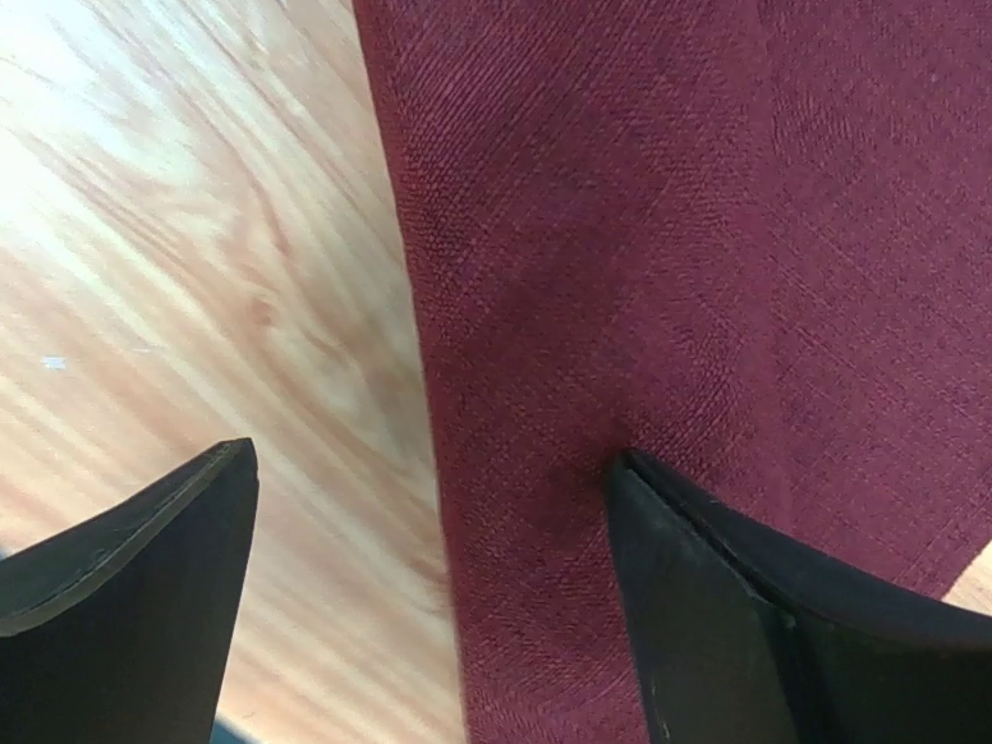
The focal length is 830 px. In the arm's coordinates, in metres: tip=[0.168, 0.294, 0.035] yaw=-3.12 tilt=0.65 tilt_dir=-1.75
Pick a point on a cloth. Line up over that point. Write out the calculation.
Cloth: pixel (827, 161)
Where the gripper would land: (425, 453)
Gap right in the picture ≈ 0.084 m
Gap up in the picture ≈ 0.052 m
Picture right, in the arm's axes = (cos(yaw), sin(yaw)) = (cos(-3.12), sin(-3.12)) = (-1.000, -0.022)
Picture up, in the arm's axes = (-sin(yaw), cos(yaw)) = (0.022, -1.000)
Move = gap right × picture right + gap up × picture up = 0.084 × (-1.000, -0.022) + 0.052 × (0.022, -1.000) = (-0.083, -0.054) m
Target = tip + move = (0.168, 0.294) + (-0.083, -0.054) = (0.085, 0.240) m
Distance to move = √((-0.083)² + (-0.054)²) = 0.099 m
Lined up already (within 0.02 m)? 0.099 ≥ 0.02, so no
